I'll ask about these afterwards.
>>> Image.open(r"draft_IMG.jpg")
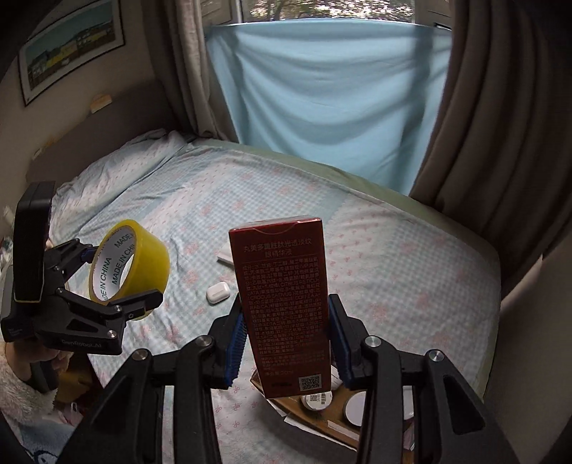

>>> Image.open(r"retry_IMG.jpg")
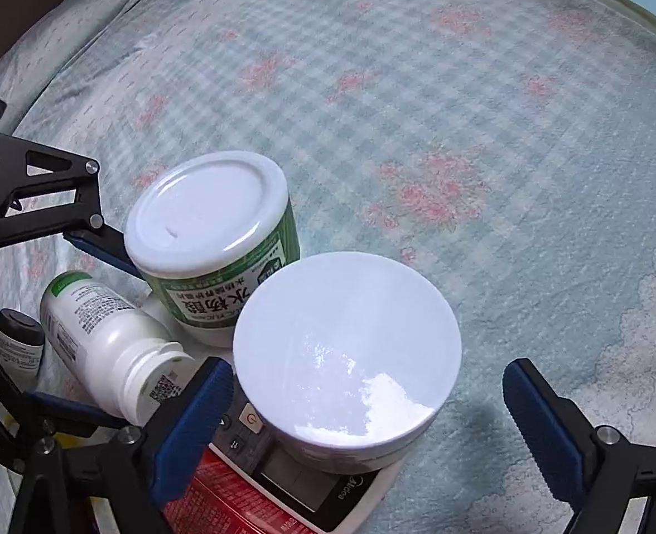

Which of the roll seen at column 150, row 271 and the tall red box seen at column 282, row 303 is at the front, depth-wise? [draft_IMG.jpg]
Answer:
the tall red box
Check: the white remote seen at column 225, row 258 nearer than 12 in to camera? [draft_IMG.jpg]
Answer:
no
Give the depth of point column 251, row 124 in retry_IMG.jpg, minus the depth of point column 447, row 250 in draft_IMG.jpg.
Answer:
-11.9 in
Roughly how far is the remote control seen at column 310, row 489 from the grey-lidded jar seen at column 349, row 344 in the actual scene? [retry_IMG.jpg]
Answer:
2.9 in
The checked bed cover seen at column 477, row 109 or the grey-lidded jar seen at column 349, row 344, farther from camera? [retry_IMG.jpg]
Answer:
the checked bed cover
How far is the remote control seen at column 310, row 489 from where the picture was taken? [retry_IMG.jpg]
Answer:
4.6 in
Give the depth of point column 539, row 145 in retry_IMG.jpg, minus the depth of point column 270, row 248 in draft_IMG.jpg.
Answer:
2.1 in
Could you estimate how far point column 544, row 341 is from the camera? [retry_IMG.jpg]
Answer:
4.7 in
